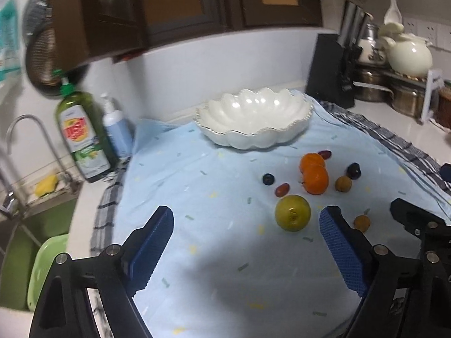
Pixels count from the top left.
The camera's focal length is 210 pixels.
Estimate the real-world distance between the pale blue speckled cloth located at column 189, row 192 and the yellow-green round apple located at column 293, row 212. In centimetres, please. Around 19.1 centimetres
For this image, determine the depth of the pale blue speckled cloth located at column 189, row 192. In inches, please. Around 13.7 inches
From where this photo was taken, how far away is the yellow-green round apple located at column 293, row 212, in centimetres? Around 24.2 centimetres
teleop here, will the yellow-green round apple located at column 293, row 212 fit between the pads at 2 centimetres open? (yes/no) No
